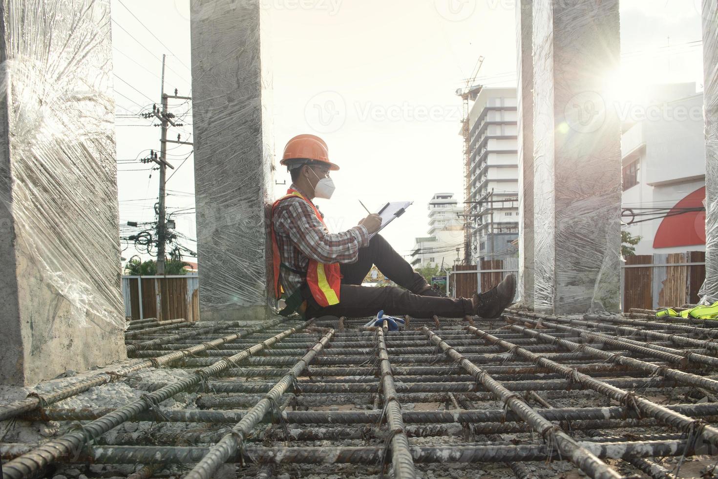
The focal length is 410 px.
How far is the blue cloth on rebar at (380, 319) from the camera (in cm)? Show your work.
Edge pixels: (365, 326), (404, 322)
Physical size ≈ 30.2 cm
Size in pixels = √((404 - 365)² + (326 - 322)²) = 39 px
Depth = focal length × physical size / size in pixels = 410 × 30.2 / 39 = 317.5 cm
